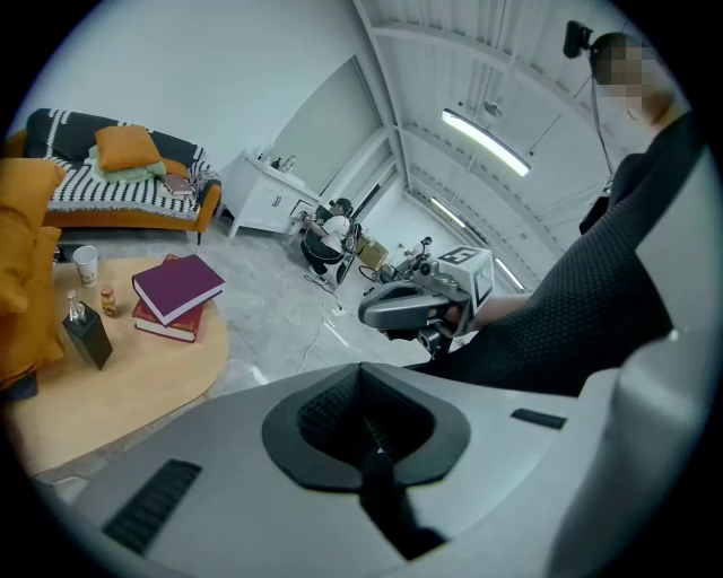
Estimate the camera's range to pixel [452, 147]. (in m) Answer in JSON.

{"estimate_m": 2.22}

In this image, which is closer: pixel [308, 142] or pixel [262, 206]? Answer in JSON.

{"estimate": "pixel [262, 206]"}

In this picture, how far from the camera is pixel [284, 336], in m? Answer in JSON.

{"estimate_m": 1.13}

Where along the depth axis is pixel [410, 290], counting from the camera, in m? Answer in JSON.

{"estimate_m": 0.22}

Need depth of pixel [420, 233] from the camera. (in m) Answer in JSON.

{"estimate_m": 4.88}

